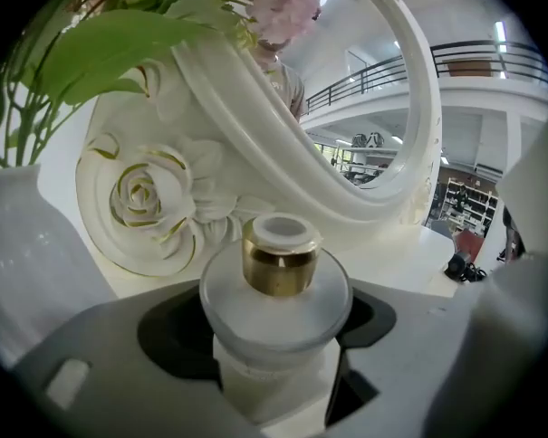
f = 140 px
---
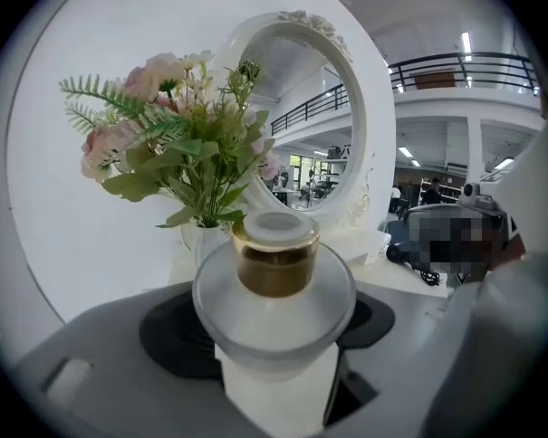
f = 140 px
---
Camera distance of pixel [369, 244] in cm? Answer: Close to 41.0 cm.
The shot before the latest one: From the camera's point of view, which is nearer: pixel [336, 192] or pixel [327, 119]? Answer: That's pixel [336, 192].
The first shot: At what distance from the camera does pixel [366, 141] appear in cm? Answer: Roughly 277.0 cm.
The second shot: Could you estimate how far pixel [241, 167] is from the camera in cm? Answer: About 17.8 cm from the camera.
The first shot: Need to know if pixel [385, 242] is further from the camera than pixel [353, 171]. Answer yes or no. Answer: No.
